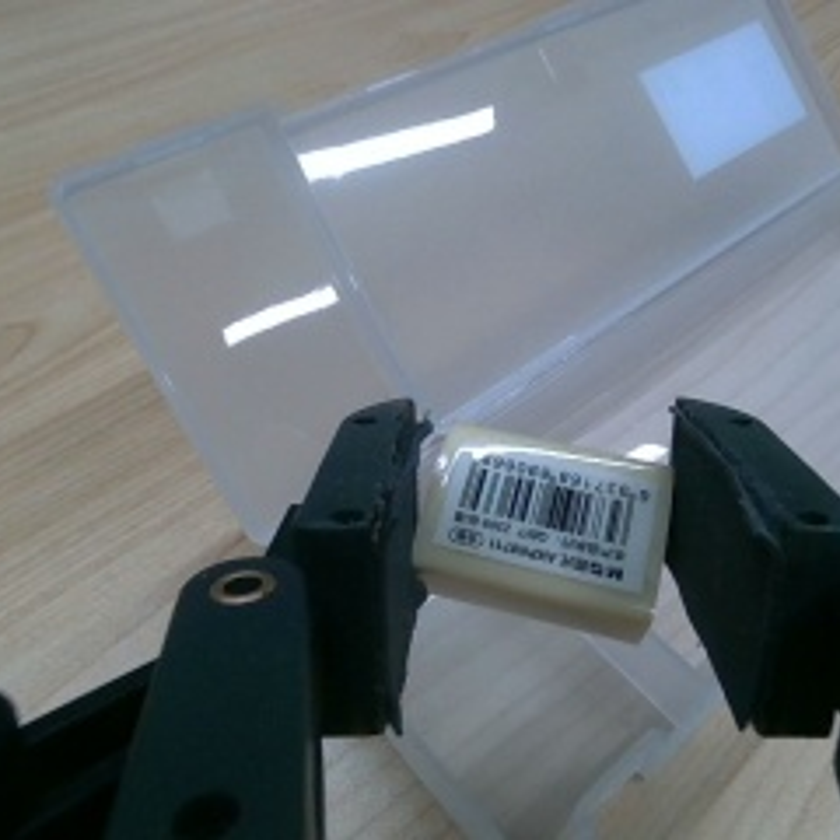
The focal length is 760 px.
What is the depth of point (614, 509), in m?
0.087
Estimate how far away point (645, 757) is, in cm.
13.4
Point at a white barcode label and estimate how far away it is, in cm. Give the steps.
Pixel: (547, 512)
Endpoints: (445, 488), (650, 535)
Size in pixels = √((650 - 445)² + (535 - 488)²) = 210 px
Actual size ≈ 2.4 cm
Distance = focal length × actual size / size in pixels = 760 × 2.4 / 210 = 8.7 cm
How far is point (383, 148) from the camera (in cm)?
15.6
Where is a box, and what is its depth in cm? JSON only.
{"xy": [575, 232], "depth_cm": 18.1}
